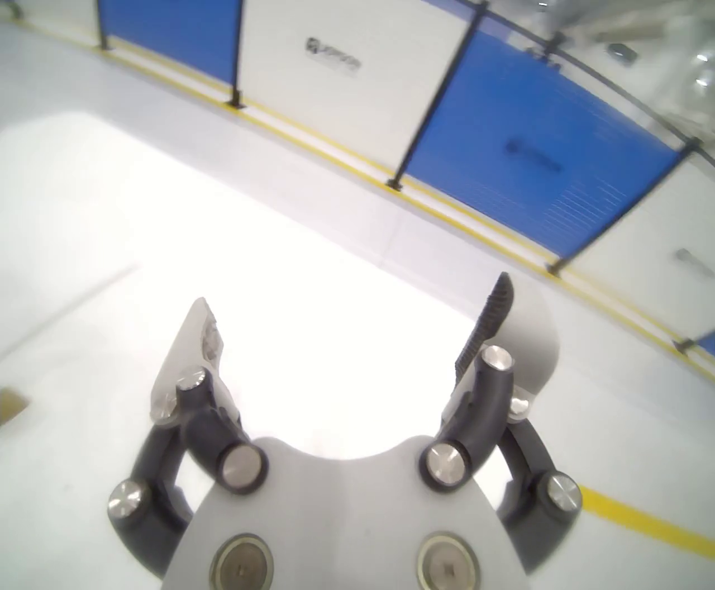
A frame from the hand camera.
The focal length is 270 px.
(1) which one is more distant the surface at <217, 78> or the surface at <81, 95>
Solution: surface at <217, 78>
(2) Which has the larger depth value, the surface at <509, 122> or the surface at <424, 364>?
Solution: surface at <509, 122>
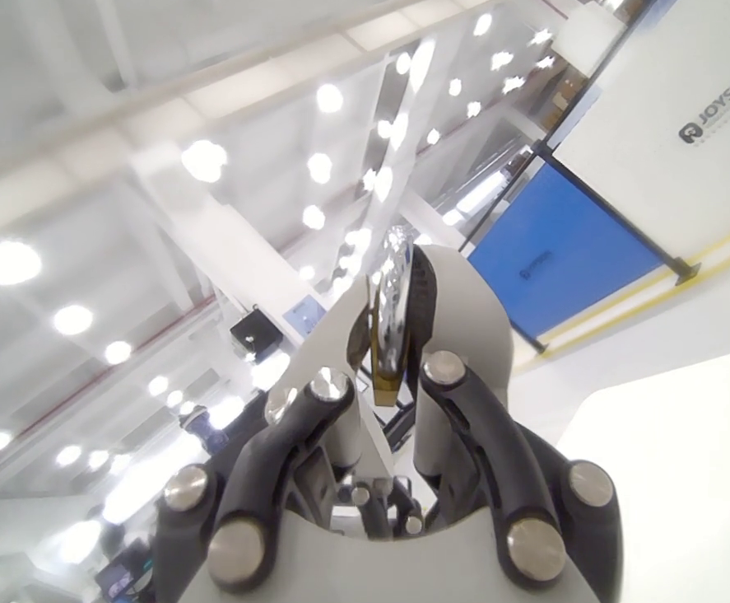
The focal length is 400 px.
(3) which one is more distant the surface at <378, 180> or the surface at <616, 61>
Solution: surface at <378, 180>
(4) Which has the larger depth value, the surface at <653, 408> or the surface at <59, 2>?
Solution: surface at <59, 2>
